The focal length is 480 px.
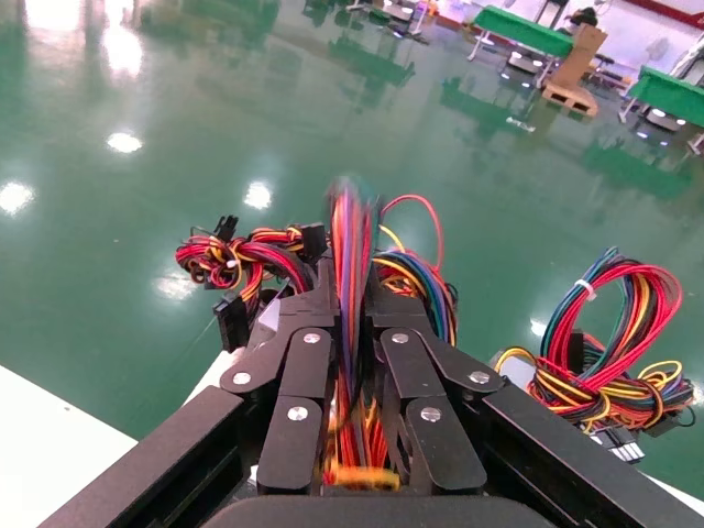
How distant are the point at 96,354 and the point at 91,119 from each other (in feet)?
4.856

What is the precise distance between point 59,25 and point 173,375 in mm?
2889

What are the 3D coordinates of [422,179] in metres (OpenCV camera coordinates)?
(0.429, -0.518, 3.003)

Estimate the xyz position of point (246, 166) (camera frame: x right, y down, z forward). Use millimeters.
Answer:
(-547, -504, 2457)

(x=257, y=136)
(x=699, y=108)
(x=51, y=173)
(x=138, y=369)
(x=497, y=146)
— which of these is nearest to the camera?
(x=138, y=369)

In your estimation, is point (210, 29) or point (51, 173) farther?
point (210, 29)

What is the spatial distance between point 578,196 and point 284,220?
230.4 cm

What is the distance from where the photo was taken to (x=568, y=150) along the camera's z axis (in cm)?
415.4

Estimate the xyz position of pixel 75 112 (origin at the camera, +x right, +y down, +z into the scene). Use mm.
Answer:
(-1388, -760, 2303)

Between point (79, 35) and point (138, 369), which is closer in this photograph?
point (138, 369)

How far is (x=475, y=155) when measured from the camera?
11.538 feet

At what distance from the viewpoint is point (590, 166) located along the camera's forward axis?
400.3 cm

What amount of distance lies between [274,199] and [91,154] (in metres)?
0.850

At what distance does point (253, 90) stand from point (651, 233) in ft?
9.367

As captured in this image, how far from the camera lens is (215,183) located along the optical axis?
224.2 centimetres

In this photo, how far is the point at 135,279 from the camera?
1619mm

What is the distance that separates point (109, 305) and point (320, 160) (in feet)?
5.171

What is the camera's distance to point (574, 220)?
3195 millimetres

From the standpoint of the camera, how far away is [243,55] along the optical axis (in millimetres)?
3680

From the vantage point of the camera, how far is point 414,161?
316.6 cm

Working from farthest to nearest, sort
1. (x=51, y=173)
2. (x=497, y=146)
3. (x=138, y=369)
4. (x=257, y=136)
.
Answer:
(x=497, y=146) → (x=257, y=136) → (x=51, y=173) → (x=138, y=369)

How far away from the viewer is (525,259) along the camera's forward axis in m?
2.672

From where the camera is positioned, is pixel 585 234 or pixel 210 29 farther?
pixel 210 29
